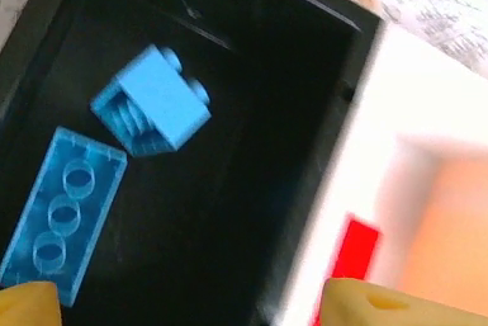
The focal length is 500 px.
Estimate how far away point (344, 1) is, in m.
0.19
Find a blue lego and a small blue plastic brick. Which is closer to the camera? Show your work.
Blue lego: at (154, 108), depth ≈ 17.8 cm
Small blue plastic brick: at (77, 183), depth ≈ 20.5 cm
Depths: 17.8 < 20.5
Closer: blue lego
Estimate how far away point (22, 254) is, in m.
0.20
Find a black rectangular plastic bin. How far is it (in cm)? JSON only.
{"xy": [170, 317], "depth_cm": 23.5}
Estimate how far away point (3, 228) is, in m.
0.22
